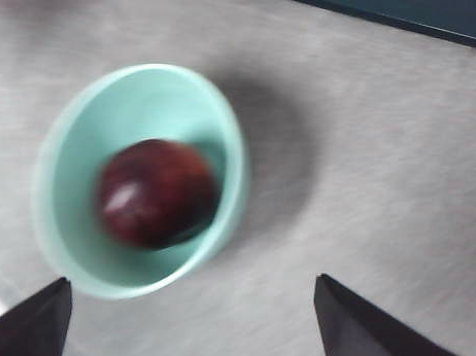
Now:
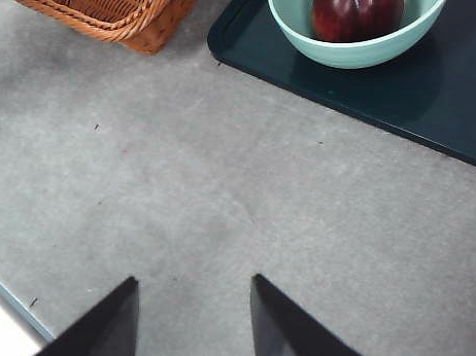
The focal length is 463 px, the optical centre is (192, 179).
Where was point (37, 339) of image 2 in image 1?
hidden
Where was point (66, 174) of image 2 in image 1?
[34, 137]
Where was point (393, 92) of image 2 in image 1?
out of view
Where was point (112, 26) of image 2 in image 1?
out of view
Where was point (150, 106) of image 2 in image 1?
[114, 42]
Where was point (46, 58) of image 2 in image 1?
out of view
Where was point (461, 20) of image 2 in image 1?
out of view
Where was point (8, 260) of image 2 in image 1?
out of view
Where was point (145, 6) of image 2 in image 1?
out of view
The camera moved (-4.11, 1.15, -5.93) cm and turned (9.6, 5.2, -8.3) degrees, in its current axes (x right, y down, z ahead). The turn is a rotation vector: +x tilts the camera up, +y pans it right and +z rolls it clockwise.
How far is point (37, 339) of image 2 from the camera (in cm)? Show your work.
Same point in image 1: hidden, so can't triangulate
Estimated depth ≈ 34.9 cm
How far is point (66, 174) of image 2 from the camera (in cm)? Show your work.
Same point in image 1: (34, 137)
Lens distortion: small
With the camera's turn undone = (34, 137) rotated by (-9.6, -5.2, 8.3) degrees = (-11, 188)
Shift in x = -11 - 66 = -77 px
Pixels from centre = -11 - 192 = -203 px
Depth = (focal length * move right - pixels from centre * move ahead) / shift = (463 * (-4.11) - (-203) * (-5.93)) / (-77) = (-1902.93 - 1203.79) / (-77) = -3106.72 / (-77) = 40.3 cm
